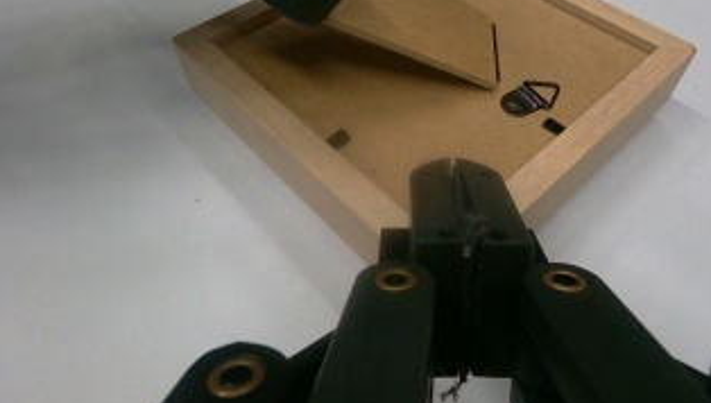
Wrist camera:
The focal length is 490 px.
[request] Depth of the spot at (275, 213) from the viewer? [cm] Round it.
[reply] 16 cm
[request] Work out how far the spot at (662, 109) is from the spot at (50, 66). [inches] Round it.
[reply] 9 in
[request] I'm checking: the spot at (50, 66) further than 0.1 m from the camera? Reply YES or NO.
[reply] YES
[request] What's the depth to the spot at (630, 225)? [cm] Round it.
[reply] 14 cm
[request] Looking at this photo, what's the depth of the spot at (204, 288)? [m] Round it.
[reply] 0.14 m
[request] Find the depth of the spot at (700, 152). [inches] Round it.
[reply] 6 in
